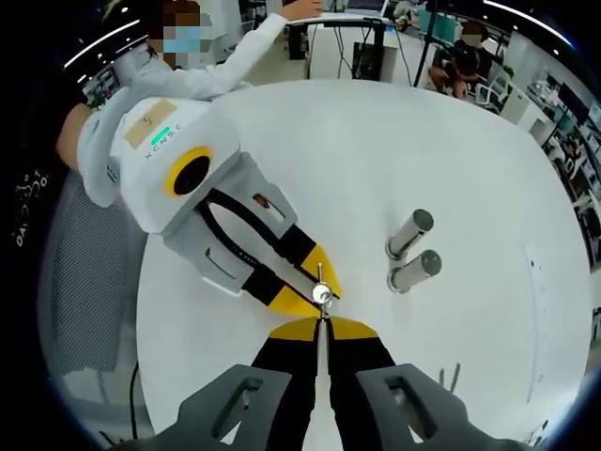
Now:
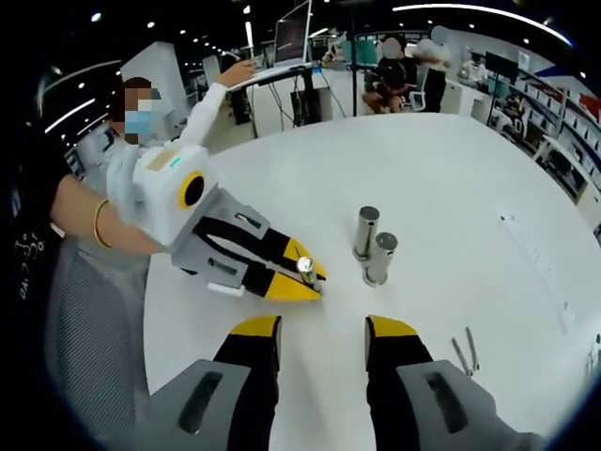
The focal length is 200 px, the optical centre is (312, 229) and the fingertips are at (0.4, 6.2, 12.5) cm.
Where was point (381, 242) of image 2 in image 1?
[425, 262]
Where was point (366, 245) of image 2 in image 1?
[404, 246]
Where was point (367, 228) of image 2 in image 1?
[413, 233]
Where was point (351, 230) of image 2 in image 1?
[392, 225]
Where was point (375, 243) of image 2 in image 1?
[417, 258]
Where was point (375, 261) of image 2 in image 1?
[407, 271]
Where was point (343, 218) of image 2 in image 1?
[385, 203]
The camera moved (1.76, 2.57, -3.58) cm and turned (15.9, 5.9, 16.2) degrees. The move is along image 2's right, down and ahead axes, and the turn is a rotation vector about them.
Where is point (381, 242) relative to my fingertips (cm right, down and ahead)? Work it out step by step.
In image 1: (425, 262)
Lens distortion: noticeable, but triangulation still works here
Corrected for the turn = (425, 262) rotated by (-15.9, -5.9, -16.2) degrees = (418, 287)
Disparity in y = 287 - 242 = 45 px
Pixels from centre = 287 - 229 = 58 px
Depth = (focal length * move down - pixels from centre * move ahead) / disparity = (200 * 2.57 - 58 * (-3.58)) / 45 = (514 - (-207.64)) / 45 = 721.64 / 45 = 16.0 cm
Right of the camera ≈ 5.8 cm
Down from the camera ≈ 1.1 cm
Offset = (right, down, depth) - fingertips = (5.8, 1.1, 16.0) - (0.4, 6.2, 12.5) = (5.4, -5.1, 3.5) cm
Would the fingertips close on that exact spot? no
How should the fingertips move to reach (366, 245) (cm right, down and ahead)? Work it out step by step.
In image 1: (404, 246)
Lens distortion: small
Corrected for the turn = (404, 246) rotated by (-15.9, -5.9, -16.2) degrees = (393, 278)
Disparity in y = 278 - 245 = 33 px
Pixels from centre = 278 - 229 = 49 px
Depth = (focal length * move down - pixels from centre * move ahead) / disparity = (200 * 2.57 - 49 * (-3.58)) / 33 = (514 - (-175.42)) / 33 = 689.42 / 33 = 20.9 cm
Right of the camera ≈ 5.8 cm
Down from the camera ≈ 1.7 cm
Offset = (right, down, depth) - fingertips = (5.8, 1.7, 20.9) - (0.4, 6.2, 12.5) = (5.4, -4.5, 8.4) cm
Would the fingertips close on that exact spot? no
